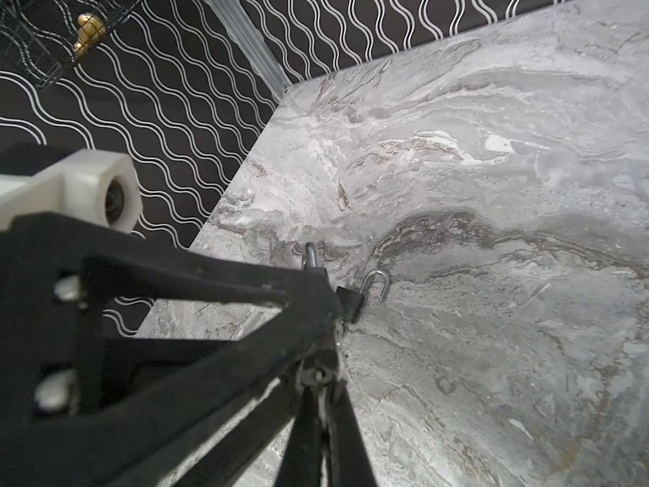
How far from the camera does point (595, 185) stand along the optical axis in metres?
0.258

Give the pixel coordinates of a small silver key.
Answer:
(317, 374)

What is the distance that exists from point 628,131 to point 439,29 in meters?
0.349

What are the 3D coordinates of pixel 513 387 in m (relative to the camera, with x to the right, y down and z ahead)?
(0.131, 0.092, 0.224)

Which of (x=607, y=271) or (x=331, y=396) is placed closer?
(x=331, y=396)

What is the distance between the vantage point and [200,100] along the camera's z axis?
61.7cm

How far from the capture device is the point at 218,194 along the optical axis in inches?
26.22

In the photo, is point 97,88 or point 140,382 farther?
point 97,88

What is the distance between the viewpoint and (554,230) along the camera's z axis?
0.258 meters

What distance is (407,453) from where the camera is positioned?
0.238m

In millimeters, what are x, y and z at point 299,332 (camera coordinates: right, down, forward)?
(-7, 21, 83)

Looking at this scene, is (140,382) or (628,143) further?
(628,143)

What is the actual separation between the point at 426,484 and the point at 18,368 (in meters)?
0.248

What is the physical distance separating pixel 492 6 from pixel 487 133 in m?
0.249

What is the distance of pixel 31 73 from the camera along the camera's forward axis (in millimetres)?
424

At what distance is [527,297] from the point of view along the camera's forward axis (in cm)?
24.6

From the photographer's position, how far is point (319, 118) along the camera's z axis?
0.555 meters
